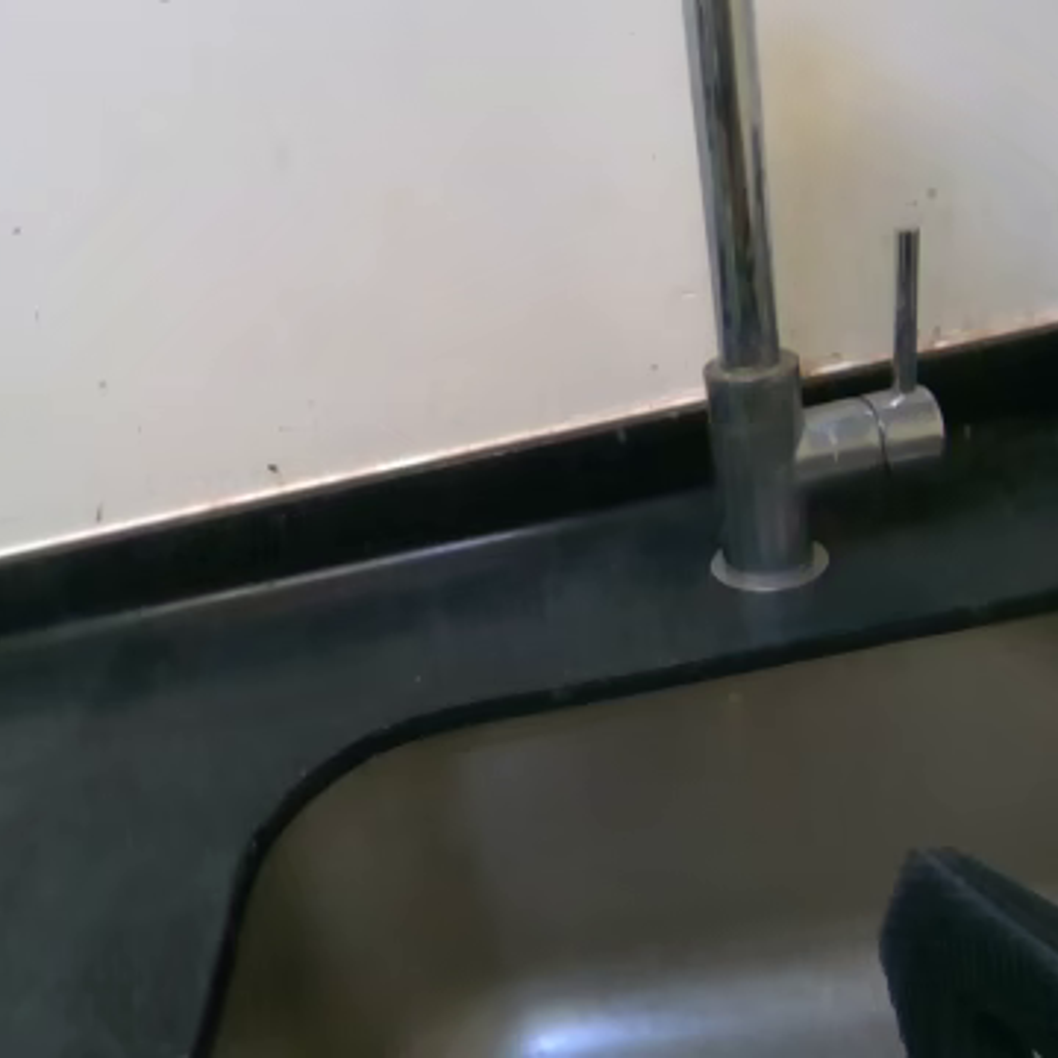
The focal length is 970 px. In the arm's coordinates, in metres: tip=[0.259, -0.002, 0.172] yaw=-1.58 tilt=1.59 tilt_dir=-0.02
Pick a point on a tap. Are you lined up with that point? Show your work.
Tap: pixel (747, 351)
Spot straight below the gripper: below the image
Gap right in the image: about 0.116 m
Gap up in the image: about 0.321 m
Image right, in the arm's axes = (cos(yaw), sin(yaw)) = (cos(-1.58), sin(-1.58)) = (-0.009, -1.000)
Image up, in the arm's axes = (-sin(yaw), cos(yaw)) = (1.000, -0.009)
Move = gap right * image right + gap up * image up = 0.116 * (-0.009, -1.000) + 0.321 * (1.000, -0.009) = (0.320, -0.119) m
Target = tip + move = (0.259, -0.002) + (0.320, -0.119) = (0.579, -0.121) m
Length of the move = sqrt(0.320^2 + (-0.119)^2) = 0.341 m
Lined up (within 0.02 m)? 0.341 >= 0.02, so no
